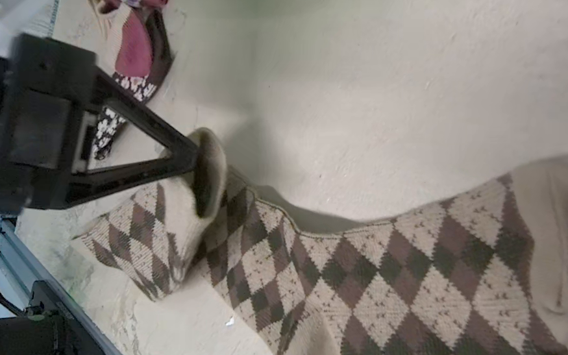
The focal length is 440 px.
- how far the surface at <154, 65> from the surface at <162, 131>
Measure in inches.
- approximately 6.8in
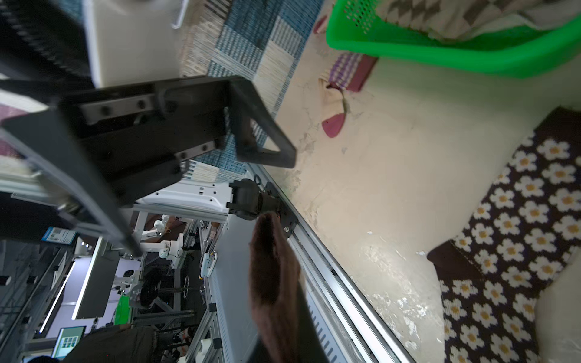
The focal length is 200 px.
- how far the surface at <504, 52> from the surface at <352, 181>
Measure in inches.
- approximately 10.1in
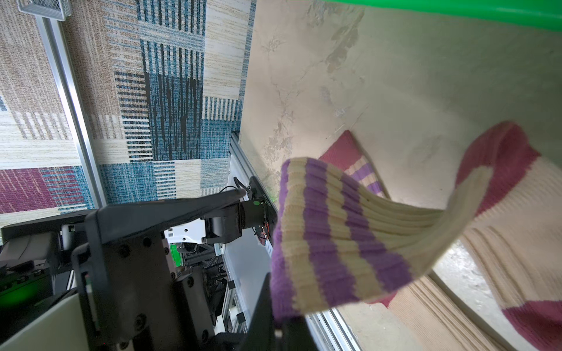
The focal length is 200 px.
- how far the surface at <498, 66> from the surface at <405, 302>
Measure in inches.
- approximately 8.7in
